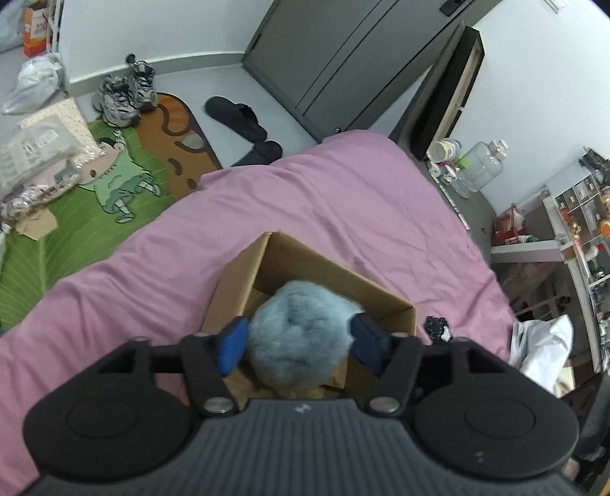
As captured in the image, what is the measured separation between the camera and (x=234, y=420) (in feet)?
0.176

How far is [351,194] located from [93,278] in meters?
0.354

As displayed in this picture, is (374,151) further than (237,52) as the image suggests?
No

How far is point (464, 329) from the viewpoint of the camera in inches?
16.90

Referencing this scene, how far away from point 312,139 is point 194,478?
134.7cm

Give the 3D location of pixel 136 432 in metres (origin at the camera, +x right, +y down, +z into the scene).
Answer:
(-0.035, 0.038, 0.044)

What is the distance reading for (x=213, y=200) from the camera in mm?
306

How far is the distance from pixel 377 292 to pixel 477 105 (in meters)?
0.975

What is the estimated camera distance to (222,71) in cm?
115.6

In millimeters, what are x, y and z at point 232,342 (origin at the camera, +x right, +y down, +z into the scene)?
(-29, 37, 114)

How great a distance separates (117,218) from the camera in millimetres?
654

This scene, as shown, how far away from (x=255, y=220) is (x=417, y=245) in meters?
0.284

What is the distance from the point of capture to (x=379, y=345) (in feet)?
0.342

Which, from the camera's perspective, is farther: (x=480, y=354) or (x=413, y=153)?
(x=413, y=153)

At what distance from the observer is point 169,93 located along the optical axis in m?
0.931

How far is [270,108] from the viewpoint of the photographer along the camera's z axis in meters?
1.203

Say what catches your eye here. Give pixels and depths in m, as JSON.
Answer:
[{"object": "pink bedspread", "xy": [343, 198], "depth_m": 0.400}, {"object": "open cardboard box", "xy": [332, 267], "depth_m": 0.228}]

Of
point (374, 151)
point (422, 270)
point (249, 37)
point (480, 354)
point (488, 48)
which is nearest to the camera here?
point (480, 354)
